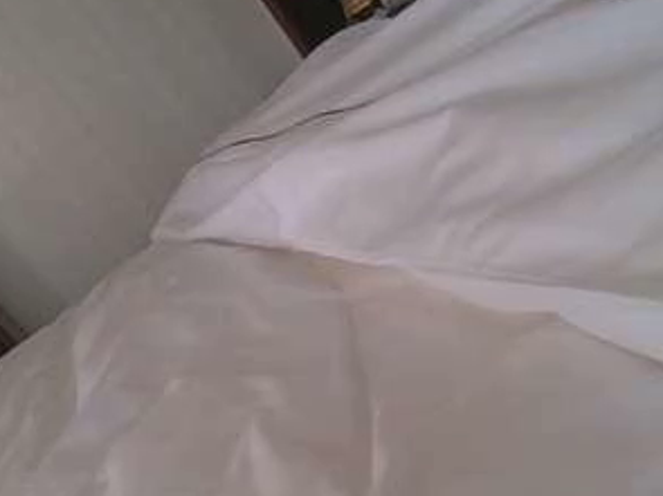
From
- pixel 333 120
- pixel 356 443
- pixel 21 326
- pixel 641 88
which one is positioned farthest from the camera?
pixel 21 326

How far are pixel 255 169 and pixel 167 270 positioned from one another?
26.4cm

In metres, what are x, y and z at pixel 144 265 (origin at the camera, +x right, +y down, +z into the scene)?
(-0.273, 0.027, 1.273)

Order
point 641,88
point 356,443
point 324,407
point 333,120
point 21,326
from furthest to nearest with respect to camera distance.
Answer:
point 21,326 → point 333,120 → point 324,407 → point 356,443 → point 641,88

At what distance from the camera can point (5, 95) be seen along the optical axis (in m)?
3.257

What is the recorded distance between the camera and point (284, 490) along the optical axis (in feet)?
1.501

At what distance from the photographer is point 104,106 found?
338.2 cm

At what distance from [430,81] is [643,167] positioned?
0.790 feet

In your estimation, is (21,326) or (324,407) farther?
(21,326)

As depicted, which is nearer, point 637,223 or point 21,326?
point 637,223

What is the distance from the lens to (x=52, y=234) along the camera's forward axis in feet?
10.939

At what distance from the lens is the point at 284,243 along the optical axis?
86.8 cm

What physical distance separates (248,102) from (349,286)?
2.911m

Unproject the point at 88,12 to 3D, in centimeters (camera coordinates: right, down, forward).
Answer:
(-91.8, -88.6, 334.9)

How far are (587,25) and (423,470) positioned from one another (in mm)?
232

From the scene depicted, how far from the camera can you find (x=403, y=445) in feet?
1.358

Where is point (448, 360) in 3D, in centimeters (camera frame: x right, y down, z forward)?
(6.4, 6.3, 48.9)

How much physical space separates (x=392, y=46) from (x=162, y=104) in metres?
2.714

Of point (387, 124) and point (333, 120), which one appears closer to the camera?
point (387, 124)

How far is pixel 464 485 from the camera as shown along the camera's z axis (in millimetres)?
353

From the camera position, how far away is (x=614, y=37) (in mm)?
431

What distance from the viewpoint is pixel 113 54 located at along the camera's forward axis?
338.6cm

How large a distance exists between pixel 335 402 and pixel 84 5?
10.294 feet
